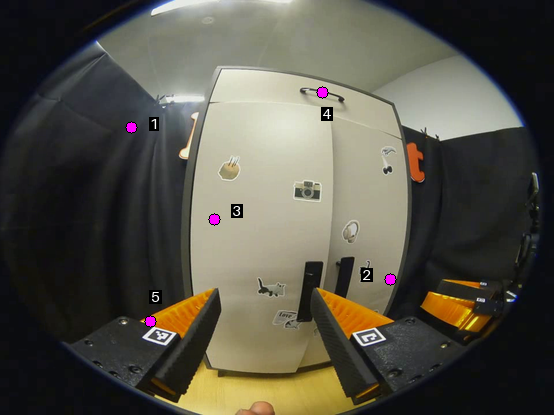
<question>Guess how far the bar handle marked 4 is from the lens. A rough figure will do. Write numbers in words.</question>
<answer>Fourteen inches.</answer>
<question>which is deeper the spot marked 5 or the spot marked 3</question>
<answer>The spot marked 3.</answer>
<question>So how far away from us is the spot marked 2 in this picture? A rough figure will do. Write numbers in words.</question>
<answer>Fifteen inches.</answer>
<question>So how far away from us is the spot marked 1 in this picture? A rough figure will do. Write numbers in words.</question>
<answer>Twenty-one inches.</answer>
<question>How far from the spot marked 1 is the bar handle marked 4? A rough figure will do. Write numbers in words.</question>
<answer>Thirty inches.</answer>
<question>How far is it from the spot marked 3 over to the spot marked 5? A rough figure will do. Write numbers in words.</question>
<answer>Nine inches.</answer>
